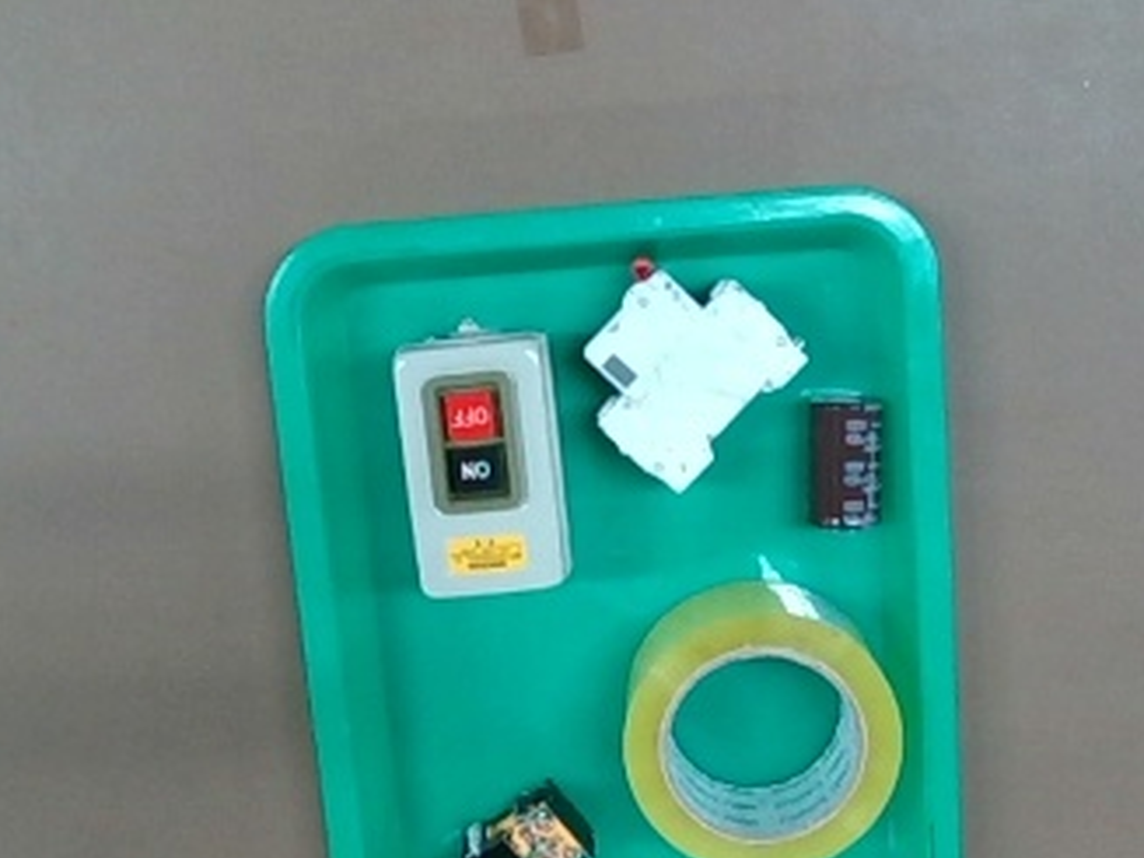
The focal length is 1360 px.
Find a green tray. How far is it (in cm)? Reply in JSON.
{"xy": [449, 702], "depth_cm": 58.6}
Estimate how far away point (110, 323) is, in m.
0.56
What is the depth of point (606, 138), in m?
0.55
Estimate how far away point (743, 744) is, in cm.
58.9
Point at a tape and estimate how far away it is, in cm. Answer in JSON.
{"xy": [806, 817], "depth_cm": 55.3}
